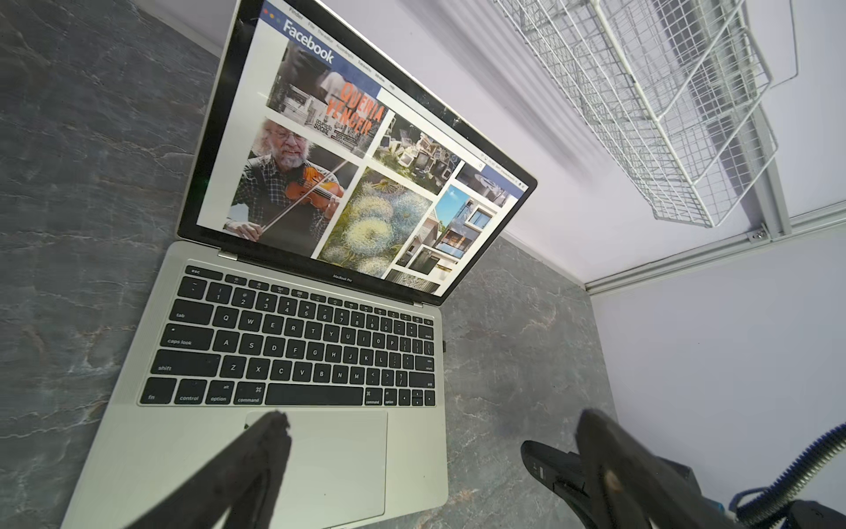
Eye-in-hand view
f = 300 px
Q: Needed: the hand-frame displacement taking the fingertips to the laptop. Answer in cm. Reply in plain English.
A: Looks like 7.1 centimeters left, 1.1 centimeters up and 21.4 centimeters forward.
